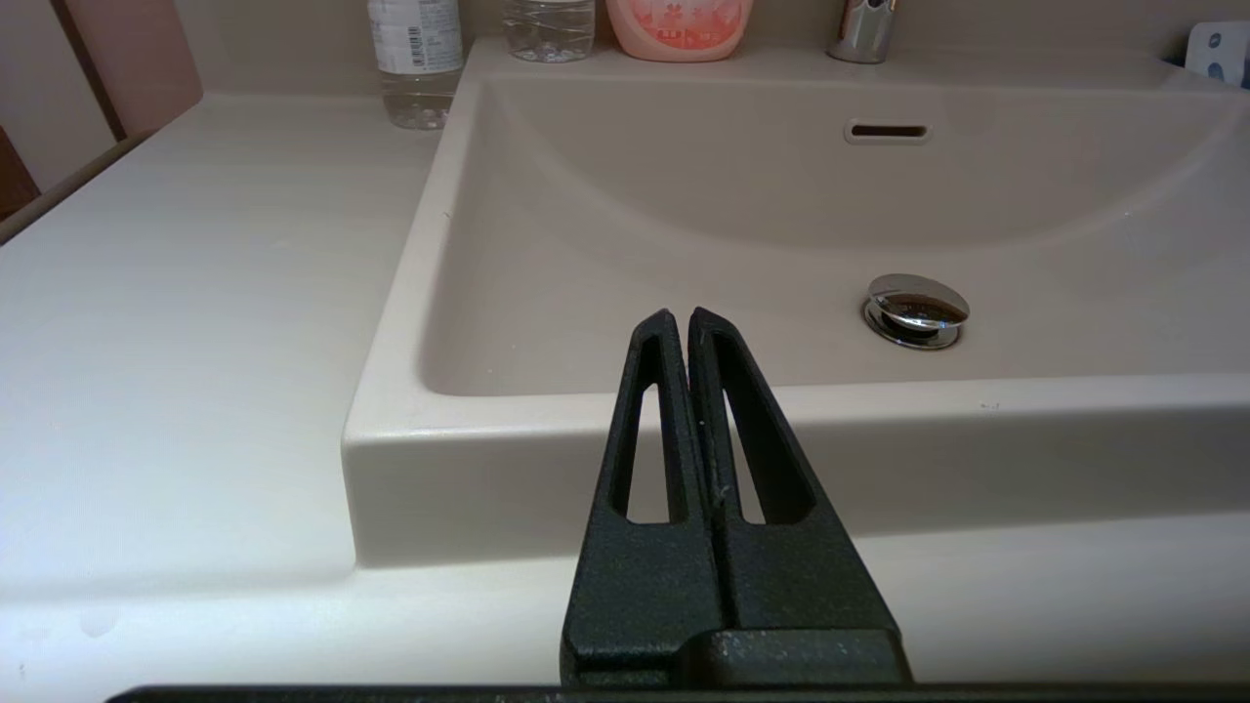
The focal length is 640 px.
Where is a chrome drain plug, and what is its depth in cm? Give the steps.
Pixel: (916, 310)
Edge pixels: (867, 293), (962, 330)
Apparent size = √((962 - 867)² + (330 - 293)²) = 102 px
Real size ≈ 6.5 cm
Distance from the camera = focal length · real size / apparent size = 640 · 6.5 / 102 = 40.8 cm
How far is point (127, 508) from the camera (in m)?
0.210
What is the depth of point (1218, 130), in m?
0.470
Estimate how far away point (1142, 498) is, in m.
0.217
